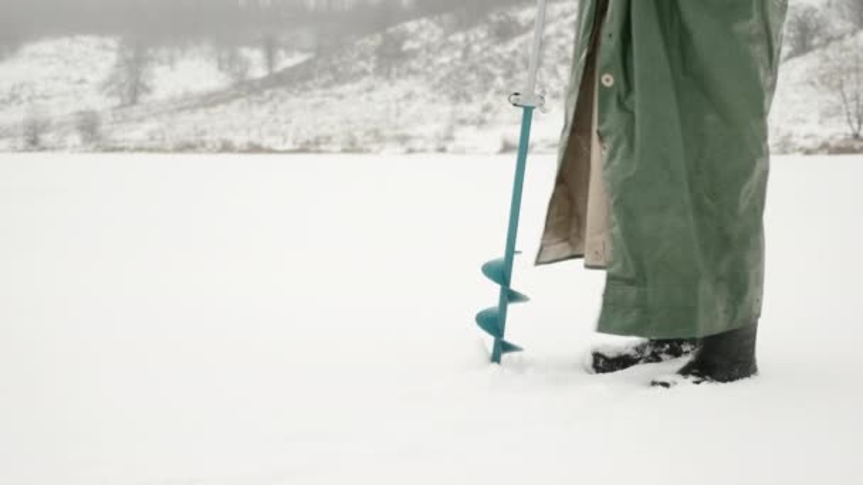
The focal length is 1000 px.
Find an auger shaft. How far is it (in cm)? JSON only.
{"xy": [514, 231], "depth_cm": 268.0}
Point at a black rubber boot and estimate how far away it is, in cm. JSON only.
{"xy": [640, 355], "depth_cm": 272.0}
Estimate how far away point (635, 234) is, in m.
2.433
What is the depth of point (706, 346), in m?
2.545
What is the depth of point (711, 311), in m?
2.433
